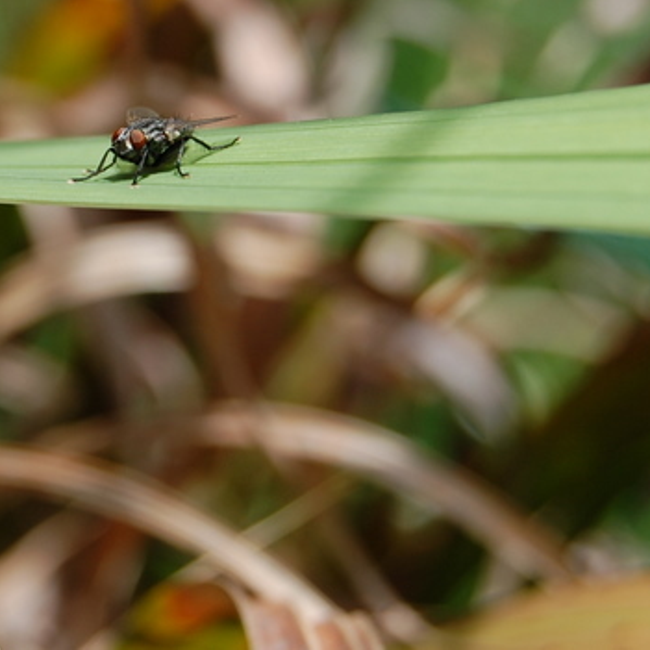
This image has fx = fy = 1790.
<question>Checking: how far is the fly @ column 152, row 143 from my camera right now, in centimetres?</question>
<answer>13.1 centimetres</answer>
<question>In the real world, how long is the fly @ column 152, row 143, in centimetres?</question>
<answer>1.3 centimetres</answer>
